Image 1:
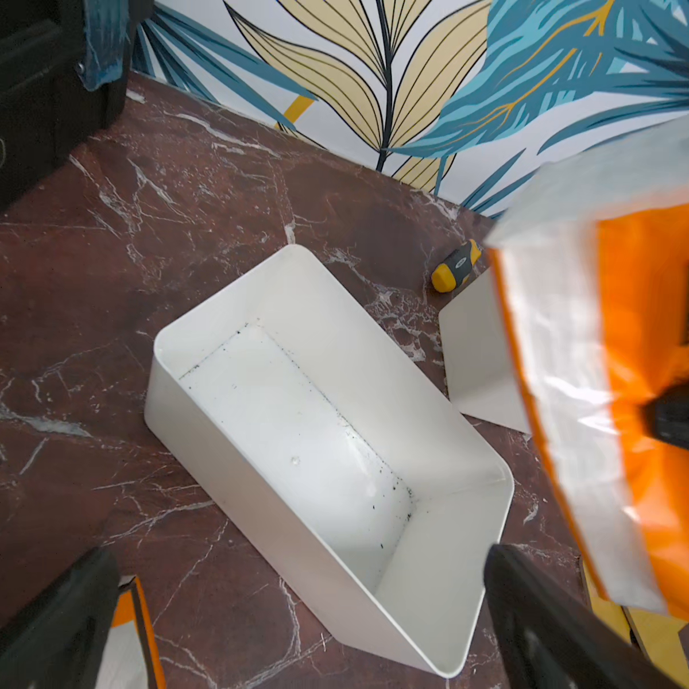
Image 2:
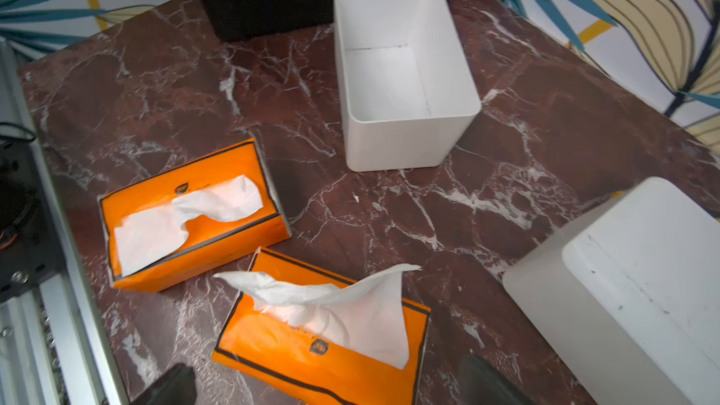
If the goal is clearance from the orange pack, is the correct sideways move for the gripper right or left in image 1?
Left.
